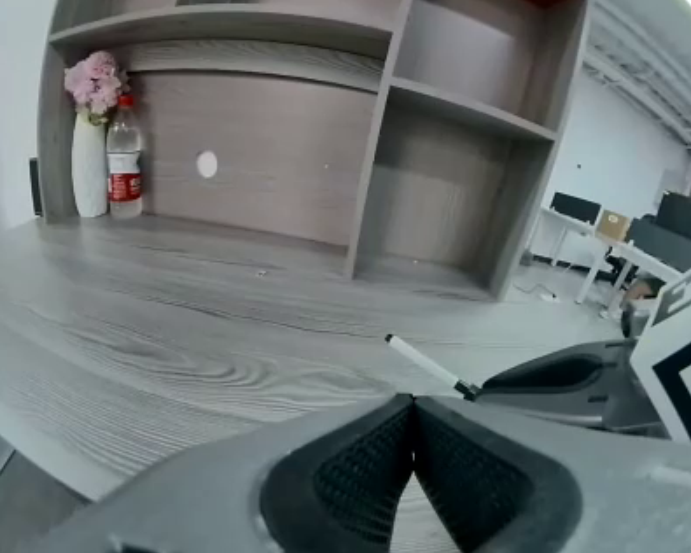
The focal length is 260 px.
How far does the point at 347,132 sit from the point at 279,284, in m? 0.27
Is the point at 620,301 located more distant from the camera compared to the point at 279,284? Yes.
What distance is there between the point at 593,223 and the point at 620,301, in m? 0.94
How far from the point at 609,74 is the point at 401,223, in m? 4.30
How far is the point at 558,310 from where the picture was taken, in m? 1.84
